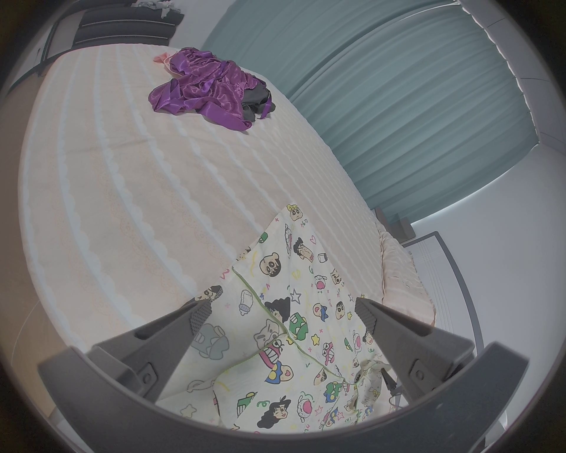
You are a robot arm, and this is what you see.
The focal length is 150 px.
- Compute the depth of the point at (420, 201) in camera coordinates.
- 122.1 centimeters
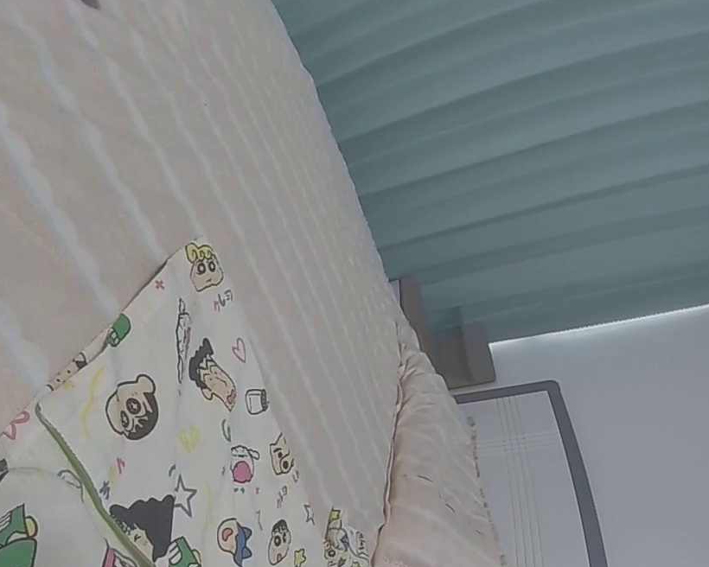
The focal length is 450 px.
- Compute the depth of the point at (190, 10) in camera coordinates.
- 55.5 centimeters
